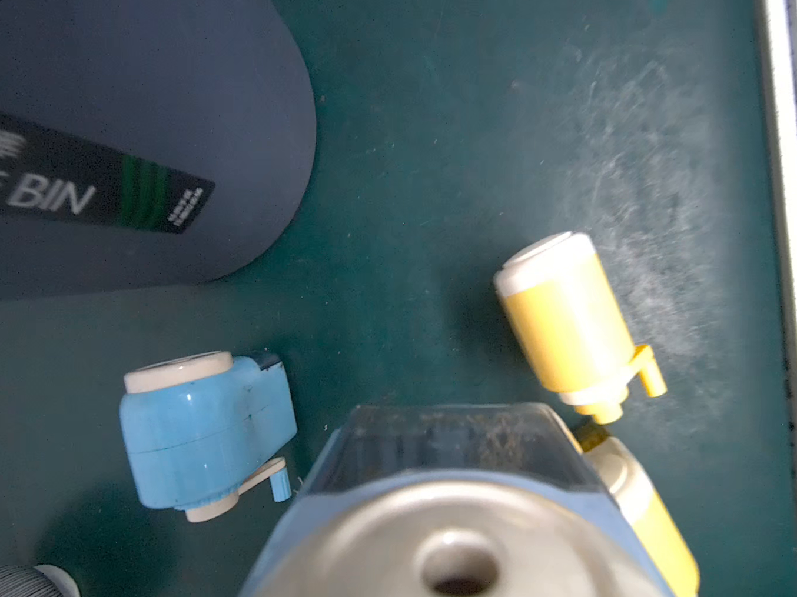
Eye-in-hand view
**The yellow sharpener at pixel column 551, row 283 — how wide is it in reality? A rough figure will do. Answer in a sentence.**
My estimate is 5 centimetres.

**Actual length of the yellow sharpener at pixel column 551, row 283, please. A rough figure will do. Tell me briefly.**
Probably 9 centimetres.

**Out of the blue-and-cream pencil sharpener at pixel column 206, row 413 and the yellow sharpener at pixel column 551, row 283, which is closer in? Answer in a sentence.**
The closer one is the yellow sharpener.

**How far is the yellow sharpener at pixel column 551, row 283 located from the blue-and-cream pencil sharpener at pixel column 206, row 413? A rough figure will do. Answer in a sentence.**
My estimate is 18 centimetres.

